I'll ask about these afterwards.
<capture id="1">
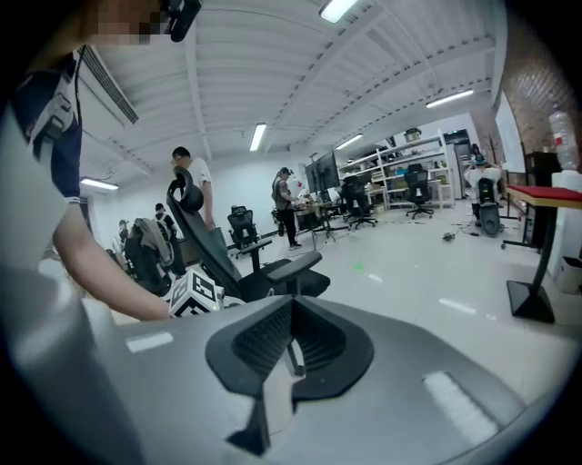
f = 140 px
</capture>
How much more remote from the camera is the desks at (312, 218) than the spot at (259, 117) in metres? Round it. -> approximately 1.3 m
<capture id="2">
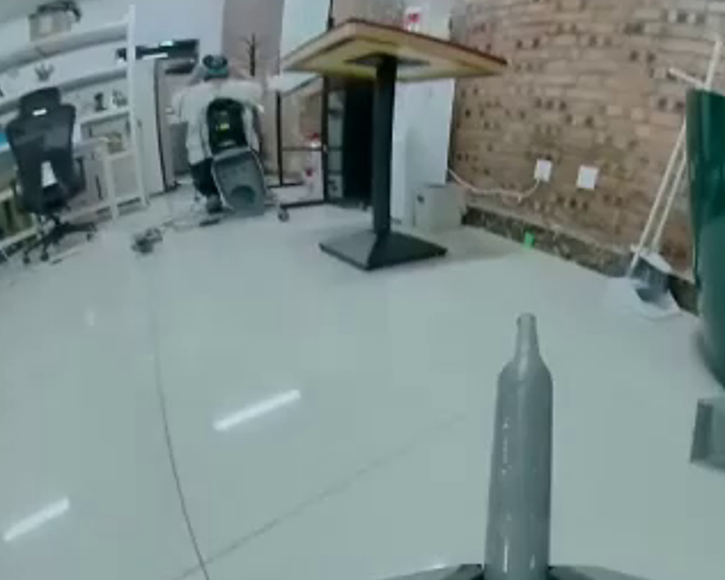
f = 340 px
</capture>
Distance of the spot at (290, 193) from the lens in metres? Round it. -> approximately 3.1 m
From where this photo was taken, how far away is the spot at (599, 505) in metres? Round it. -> approximately 0.3 m
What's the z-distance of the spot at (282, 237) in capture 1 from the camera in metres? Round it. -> approximately 3.7 m
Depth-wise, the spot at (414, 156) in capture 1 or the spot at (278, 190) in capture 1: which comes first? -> the spot at (278, 190) in capture 1
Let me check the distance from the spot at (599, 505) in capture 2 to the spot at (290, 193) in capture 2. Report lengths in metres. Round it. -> approximately 3.1 m
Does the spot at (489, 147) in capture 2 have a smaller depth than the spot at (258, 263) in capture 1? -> no
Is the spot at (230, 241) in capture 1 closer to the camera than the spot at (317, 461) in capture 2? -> no
